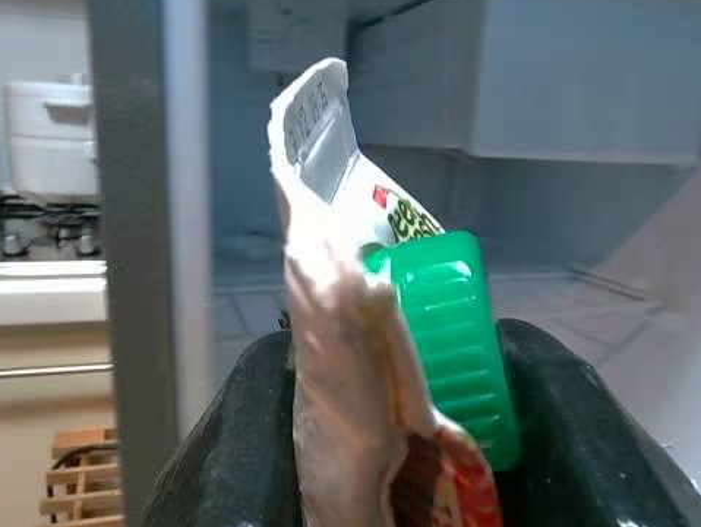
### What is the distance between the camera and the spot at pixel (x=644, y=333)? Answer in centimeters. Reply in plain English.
Roughly 45.1 centimetres from the viewpoint.

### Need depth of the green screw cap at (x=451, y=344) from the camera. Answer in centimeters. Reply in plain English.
6.6 centimetres.

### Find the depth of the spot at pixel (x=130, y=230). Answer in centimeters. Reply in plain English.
Looks like 19.1 centimetres.

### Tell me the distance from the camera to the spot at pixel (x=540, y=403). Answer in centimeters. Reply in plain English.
Its depth is about 6.5 centimetres.

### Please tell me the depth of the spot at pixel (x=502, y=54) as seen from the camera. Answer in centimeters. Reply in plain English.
Roughly 33.7 centimetres.

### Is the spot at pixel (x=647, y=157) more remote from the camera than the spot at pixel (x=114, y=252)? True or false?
True.

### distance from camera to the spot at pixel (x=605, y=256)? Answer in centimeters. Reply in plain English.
Estimated at 48.2 centimetres.

